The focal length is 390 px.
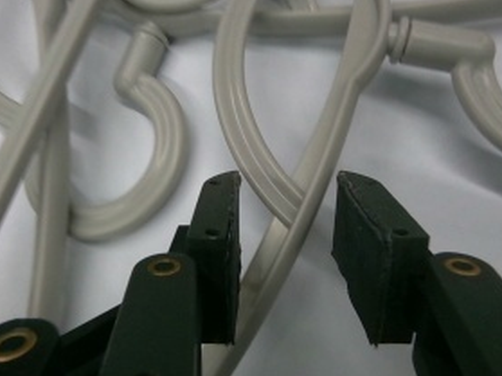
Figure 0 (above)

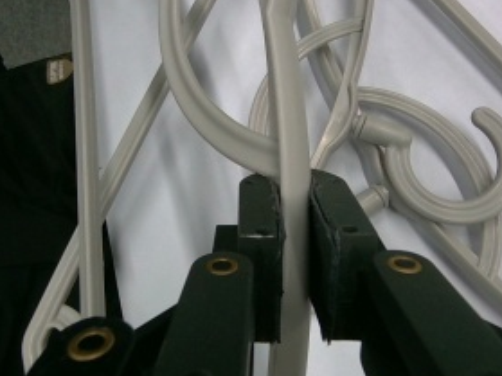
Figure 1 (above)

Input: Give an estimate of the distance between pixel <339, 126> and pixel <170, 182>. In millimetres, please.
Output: about 92 millimeters
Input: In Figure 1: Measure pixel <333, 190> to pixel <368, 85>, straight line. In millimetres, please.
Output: about 148 millimeters
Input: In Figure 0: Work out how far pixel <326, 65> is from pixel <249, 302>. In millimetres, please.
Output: about 88 millimeters
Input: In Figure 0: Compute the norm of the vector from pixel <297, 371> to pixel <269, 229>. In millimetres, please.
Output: about 46 millimeters
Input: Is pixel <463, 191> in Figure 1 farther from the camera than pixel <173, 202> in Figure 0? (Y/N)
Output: Y
